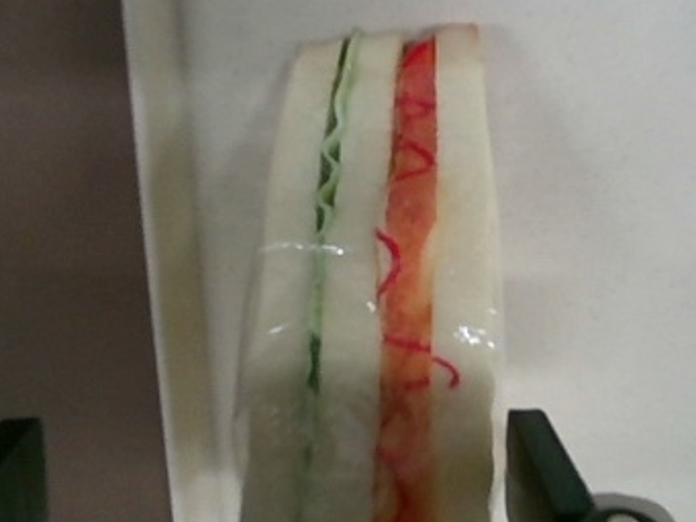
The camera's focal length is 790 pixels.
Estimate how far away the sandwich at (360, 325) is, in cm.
15.1
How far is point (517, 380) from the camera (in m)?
0.232
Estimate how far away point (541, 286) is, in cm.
22.5
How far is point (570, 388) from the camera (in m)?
0.233
